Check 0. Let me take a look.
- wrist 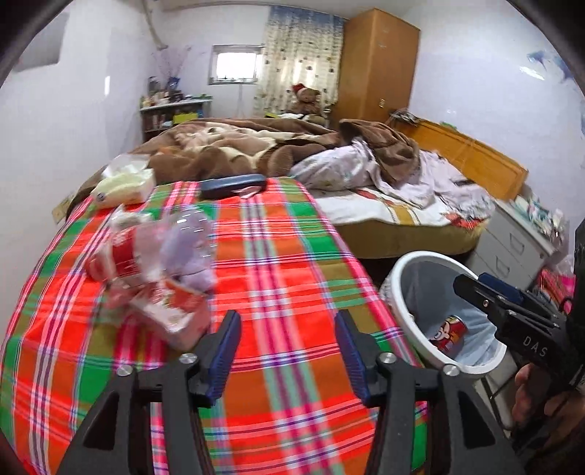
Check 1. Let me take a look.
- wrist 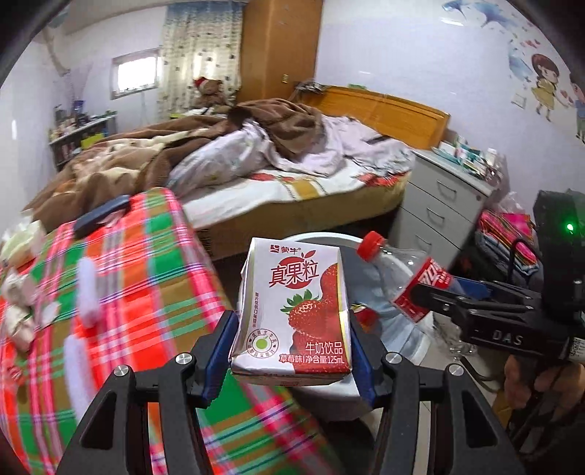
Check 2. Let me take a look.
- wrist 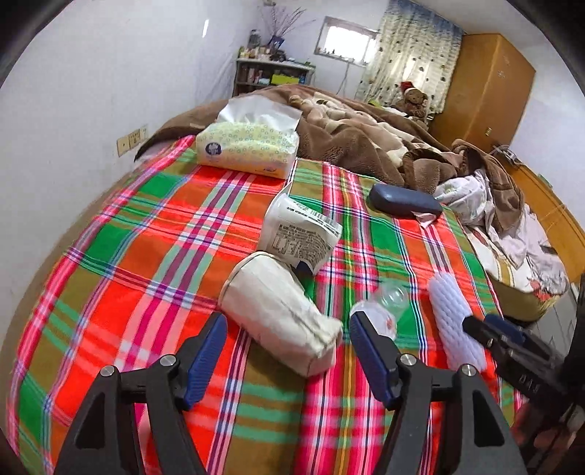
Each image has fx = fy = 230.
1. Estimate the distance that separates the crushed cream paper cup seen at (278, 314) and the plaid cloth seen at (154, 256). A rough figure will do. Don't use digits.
thirteen centimetres
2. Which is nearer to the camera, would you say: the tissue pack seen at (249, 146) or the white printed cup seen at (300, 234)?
the white printed cup
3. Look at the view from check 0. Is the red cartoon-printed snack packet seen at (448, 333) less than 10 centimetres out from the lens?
no
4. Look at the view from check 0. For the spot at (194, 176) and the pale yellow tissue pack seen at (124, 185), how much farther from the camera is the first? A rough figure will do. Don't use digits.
twenty centimetres
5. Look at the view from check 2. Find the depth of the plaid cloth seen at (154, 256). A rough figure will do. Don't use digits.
eighteen centimetres
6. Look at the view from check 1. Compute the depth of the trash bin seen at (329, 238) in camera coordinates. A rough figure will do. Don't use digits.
thirty-four centimetres
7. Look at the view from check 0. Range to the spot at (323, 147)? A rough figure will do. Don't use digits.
eighty centimetres
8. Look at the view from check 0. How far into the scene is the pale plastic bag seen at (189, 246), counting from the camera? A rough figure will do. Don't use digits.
eighteen centimetres
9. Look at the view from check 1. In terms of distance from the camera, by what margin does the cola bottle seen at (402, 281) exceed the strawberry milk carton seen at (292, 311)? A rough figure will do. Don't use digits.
seven centimetres
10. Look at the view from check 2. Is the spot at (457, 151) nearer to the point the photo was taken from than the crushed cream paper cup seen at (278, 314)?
no
